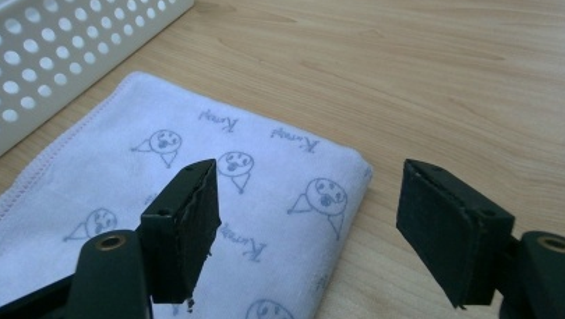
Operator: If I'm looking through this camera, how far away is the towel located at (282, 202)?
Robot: 142mm.
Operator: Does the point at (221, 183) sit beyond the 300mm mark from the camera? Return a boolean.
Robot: False
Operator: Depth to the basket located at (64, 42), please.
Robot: 237mm.
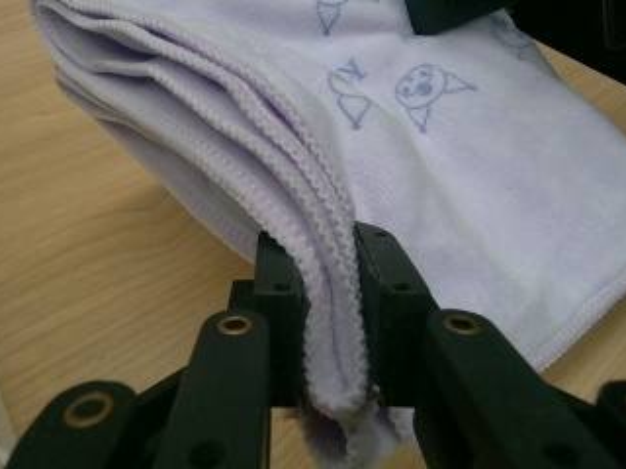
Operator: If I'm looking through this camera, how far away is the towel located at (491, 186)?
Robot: 154mm.
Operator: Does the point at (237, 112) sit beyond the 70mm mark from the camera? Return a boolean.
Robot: True
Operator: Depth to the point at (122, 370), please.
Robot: 168mm.
